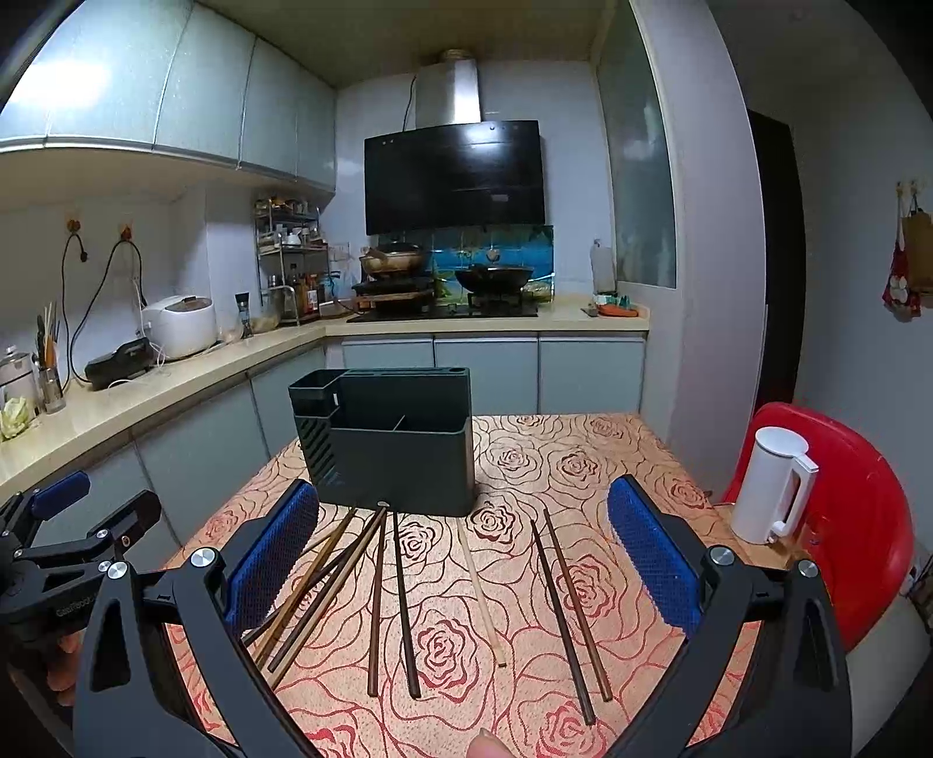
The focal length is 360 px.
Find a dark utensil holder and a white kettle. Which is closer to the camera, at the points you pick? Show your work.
Dark utensil holder: at (390, 435), depth ~ 38.6 cm
White kettle: at (753, 522), depth ~ 53.2 cm
Compare the depths: 38.6 < 53.2
Answer: dark utensil holder
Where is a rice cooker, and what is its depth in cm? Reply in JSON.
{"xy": [179, 325], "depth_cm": 90.4}
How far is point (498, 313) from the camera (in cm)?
131.2
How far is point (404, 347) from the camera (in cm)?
129.0
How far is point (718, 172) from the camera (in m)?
0.683
